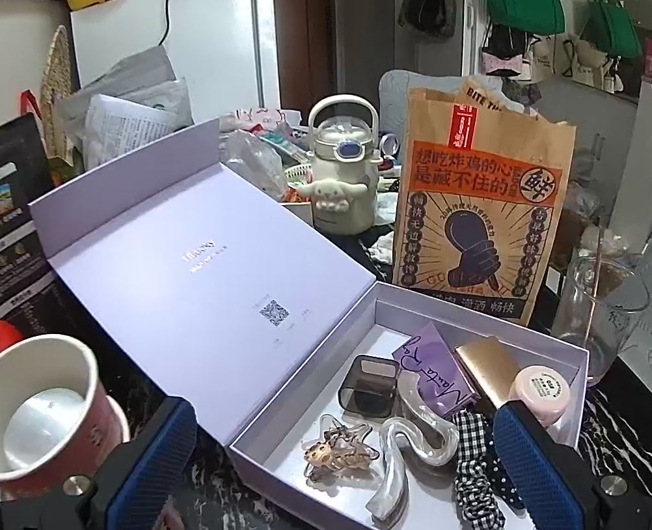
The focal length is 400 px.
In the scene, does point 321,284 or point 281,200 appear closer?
point 321,284

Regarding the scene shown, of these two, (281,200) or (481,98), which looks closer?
(481,98)

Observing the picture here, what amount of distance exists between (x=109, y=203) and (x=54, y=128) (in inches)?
12.29

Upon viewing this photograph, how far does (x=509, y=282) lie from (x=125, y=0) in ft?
3.241

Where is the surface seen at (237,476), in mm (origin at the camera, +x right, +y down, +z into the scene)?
(-73, 169, 284)

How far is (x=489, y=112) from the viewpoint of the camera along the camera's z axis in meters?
0.291

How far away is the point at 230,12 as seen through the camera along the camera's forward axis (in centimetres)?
82.0

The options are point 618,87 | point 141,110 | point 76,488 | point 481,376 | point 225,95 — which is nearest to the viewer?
point 76,488

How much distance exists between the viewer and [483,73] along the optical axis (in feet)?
5.634

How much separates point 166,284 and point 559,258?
1.765 metres

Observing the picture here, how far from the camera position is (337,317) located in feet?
1.145

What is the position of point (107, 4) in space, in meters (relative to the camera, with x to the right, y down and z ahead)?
(-0.525, -0.629, 0.697)

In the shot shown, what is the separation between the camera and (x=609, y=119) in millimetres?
1656

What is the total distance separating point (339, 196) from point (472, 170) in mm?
227

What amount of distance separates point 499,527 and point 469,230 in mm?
255

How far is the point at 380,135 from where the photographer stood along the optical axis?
34.23 inches

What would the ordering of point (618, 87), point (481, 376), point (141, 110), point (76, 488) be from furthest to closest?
point (618, 87) > point (141, 110) > point (481, 376) > point (76, 488)

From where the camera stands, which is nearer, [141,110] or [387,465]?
[387,465]

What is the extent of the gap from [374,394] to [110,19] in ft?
3.213

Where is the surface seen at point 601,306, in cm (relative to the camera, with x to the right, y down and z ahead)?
(22.9, 3.2, 27.4)

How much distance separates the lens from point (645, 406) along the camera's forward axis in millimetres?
295

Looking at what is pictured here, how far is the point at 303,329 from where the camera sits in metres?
0.329

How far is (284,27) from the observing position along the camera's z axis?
334.5 cm
